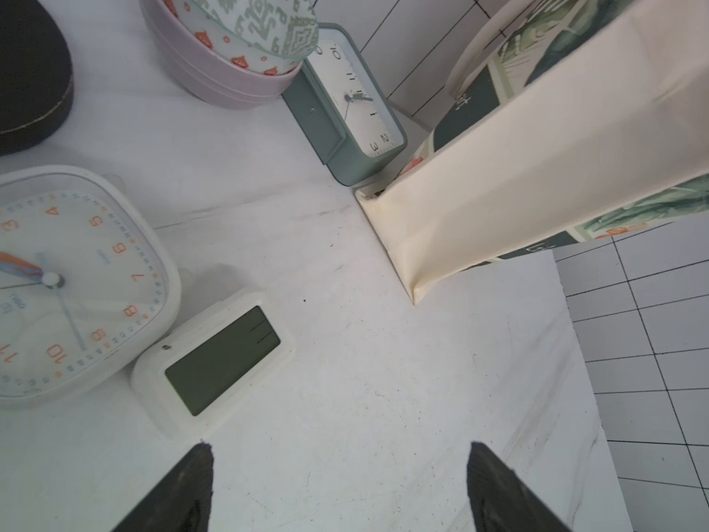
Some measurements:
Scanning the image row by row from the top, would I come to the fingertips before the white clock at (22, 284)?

no

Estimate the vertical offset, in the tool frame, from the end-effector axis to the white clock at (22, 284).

up: 2.5 centimetres

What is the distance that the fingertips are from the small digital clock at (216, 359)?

10.8 centimetres

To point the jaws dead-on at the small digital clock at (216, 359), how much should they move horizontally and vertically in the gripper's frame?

left: 6.7 centimetres / down: 3.1 centimetres

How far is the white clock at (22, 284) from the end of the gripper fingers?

14.9 centimetres

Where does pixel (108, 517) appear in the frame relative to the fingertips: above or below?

below

